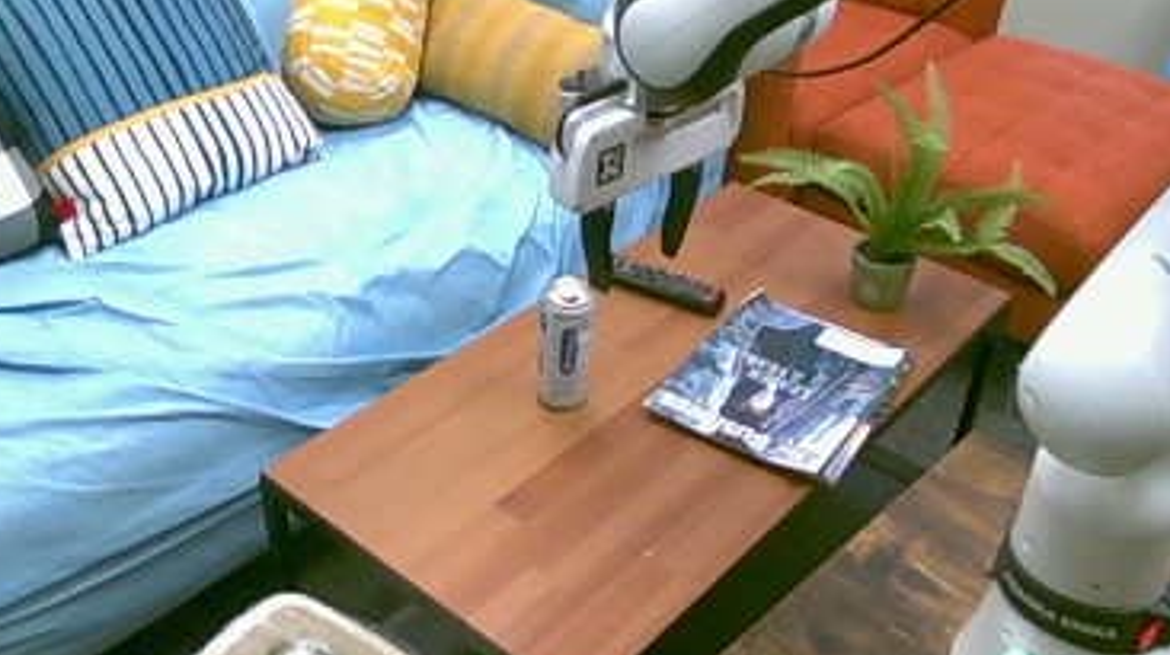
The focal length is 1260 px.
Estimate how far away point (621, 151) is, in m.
1.00
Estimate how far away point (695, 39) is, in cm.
81.4
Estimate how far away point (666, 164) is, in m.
1.04
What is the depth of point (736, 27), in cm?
79.8
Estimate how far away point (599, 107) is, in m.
0.98
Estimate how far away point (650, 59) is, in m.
0.83
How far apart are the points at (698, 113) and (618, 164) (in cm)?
9.7
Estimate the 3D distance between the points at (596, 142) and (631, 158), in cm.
5.0
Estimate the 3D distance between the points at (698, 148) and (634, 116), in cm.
9.9
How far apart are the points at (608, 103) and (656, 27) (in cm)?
16.3
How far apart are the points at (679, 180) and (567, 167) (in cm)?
15.1
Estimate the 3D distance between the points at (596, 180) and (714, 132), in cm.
14.1
